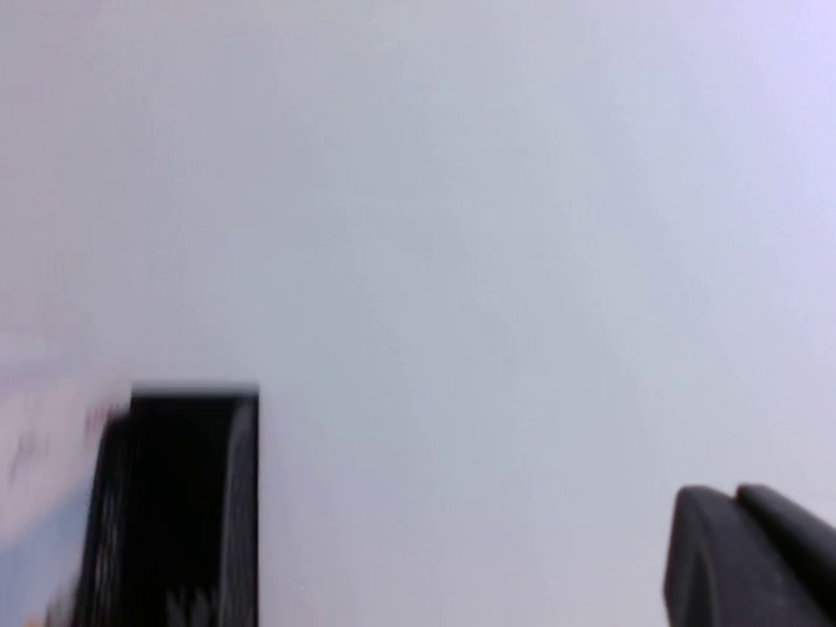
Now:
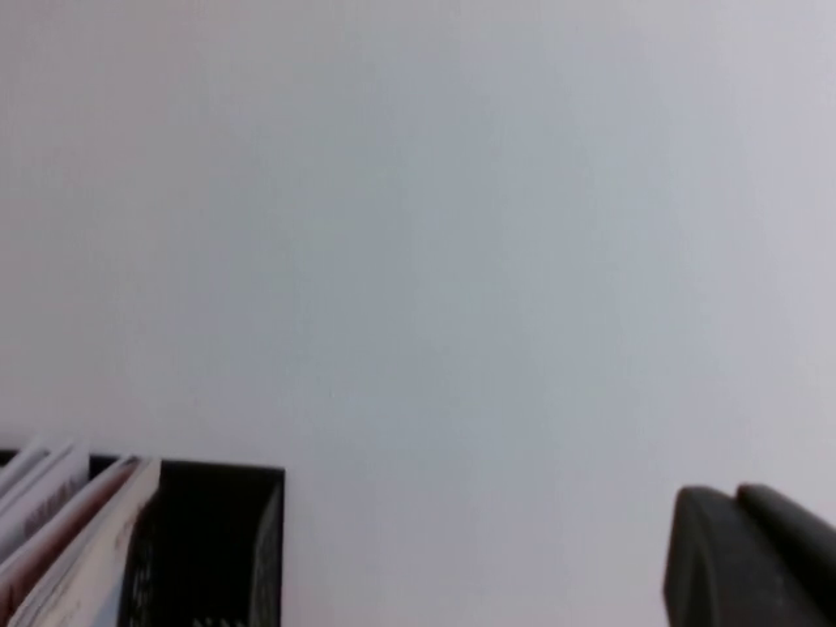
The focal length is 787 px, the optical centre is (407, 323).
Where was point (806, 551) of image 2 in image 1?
on the gripper
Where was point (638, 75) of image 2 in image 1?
out of view
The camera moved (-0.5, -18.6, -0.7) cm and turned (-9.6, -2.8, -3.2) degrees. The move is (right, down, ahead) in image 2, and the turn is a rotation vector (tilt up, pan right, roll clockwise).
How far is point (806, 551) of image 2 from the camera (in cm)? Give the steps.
Match in image 1: it moves with the camera, so can't triangulate
Estimated depth ≈ 9.3 cm
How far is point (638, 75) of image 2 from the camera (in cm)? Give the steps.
Match in image 1: out of view, so can't triangulate
Estimated depth ≈ 53.2 cm
